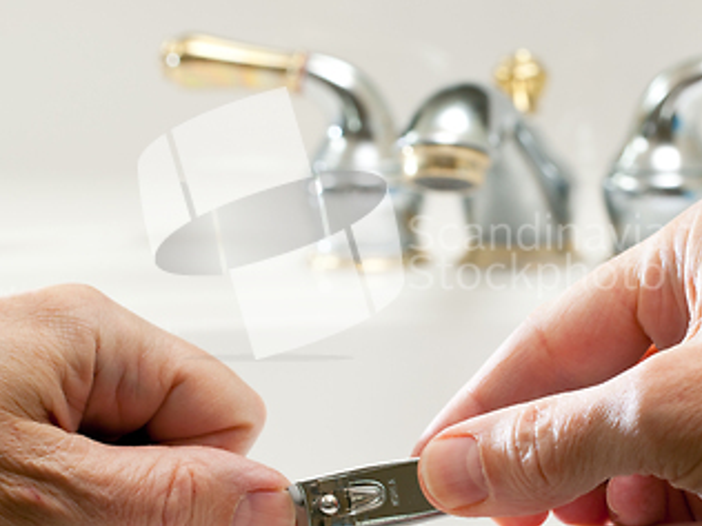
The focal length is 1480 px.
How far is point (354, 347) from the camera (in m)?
0.554
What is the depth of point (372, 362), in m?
0.546
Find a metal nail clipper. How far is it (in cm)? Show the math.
Pixel: (360, 502)
Opposite edges: (298, 513), (420, 491)
Apparent span = √((420 − 298)² + (513 − 491)²) = 124 px
Physical span ≈ 3.2 cm
Depth = focal length × physical span ÷ apparent span = 1480 × 3.2 ÷ 124 = 38.2 cm
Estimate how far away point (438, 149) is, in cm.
53.1
